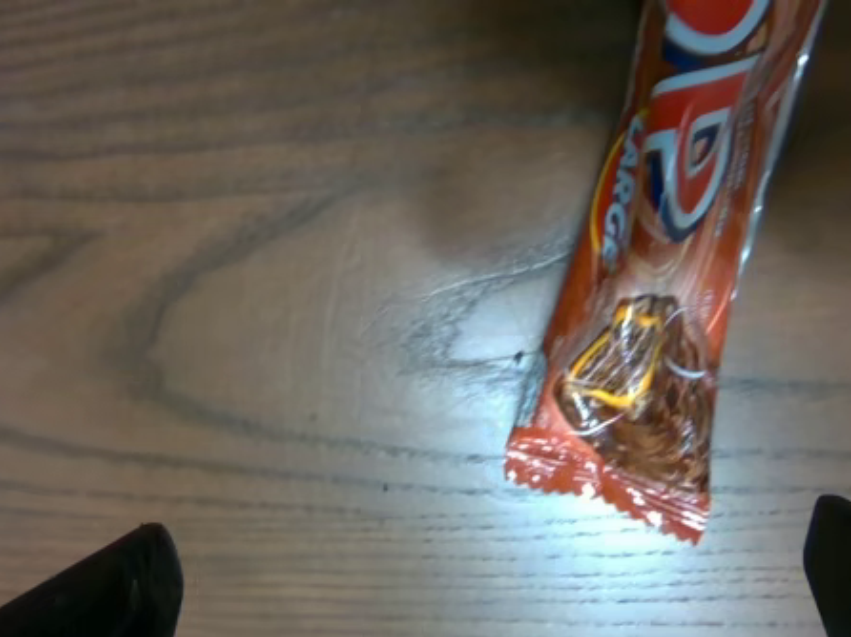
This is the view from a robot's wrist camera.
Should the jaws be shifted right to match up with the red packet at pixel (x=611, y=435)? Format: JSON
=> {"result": true}
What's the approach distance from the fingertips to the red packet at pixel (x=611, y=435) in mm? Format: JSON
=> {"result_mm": 48}
